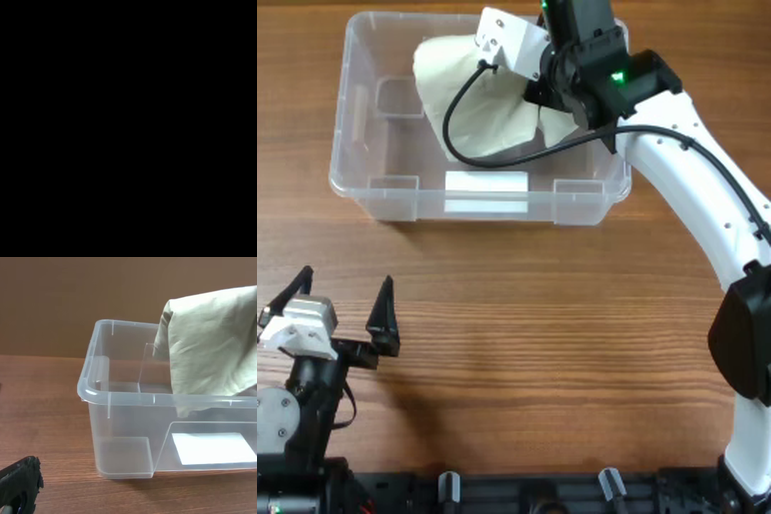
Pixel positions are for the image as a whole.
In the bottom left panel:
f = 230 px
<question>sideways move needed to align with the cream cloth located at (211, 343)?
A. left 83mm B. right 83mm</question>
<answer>B. right 83mm</answer>
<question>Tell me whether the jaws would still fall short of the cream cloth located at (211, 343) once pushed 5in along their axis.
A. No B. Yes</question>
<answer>B. Yes</answer>
